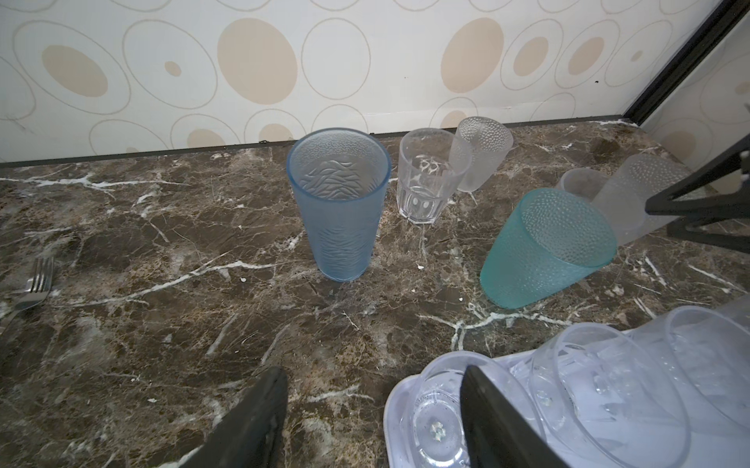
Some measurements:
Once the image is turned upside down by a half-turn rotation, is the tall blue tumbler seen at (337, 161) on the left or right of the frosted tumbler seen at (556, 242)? right
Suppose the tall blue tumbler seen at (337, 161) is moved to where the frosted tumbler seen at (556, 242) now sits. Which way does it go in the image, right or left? right
